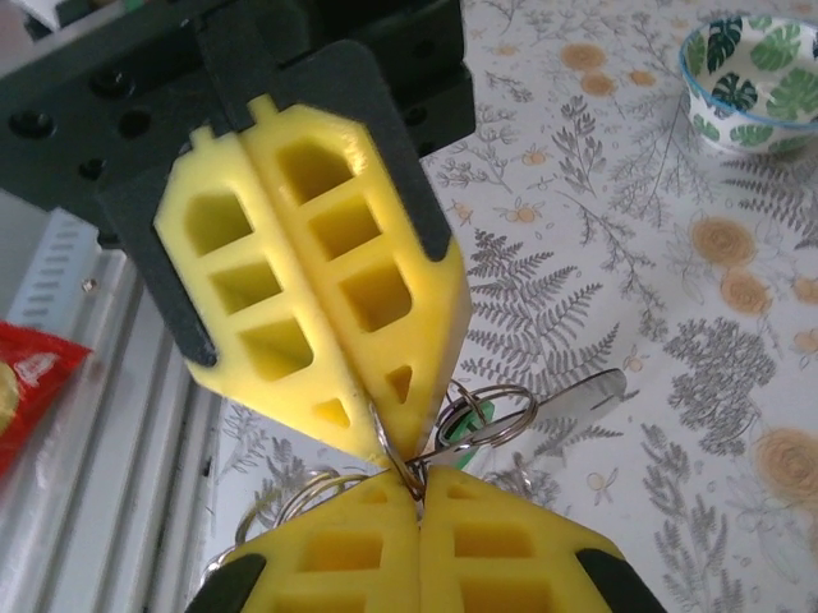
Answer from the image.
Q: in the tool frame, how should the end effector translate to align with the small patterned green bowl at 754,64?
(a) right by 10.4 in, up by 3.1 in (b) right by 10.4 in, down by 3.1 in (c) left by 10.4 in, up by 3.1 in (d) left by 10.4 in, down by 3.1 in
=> (a)
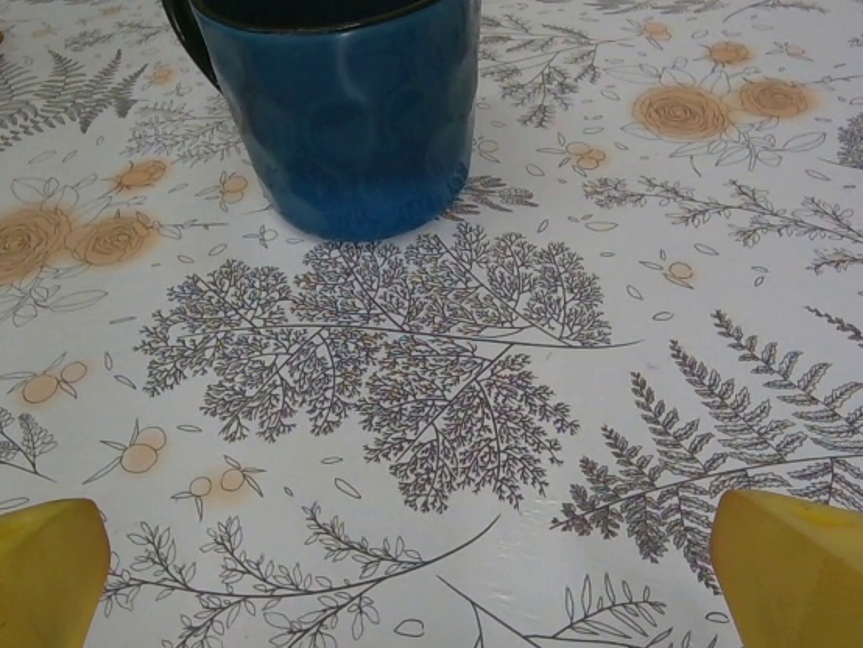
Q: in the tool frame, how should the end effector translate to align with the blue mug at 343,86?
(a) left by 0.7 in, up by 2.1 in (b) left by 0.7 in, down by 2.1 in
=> (a)
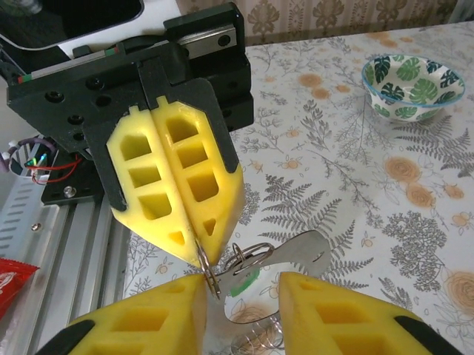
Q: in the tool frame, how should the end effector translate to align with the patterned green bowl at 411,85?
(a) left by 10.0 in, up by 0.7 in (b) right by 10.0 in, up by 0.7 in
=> (b)
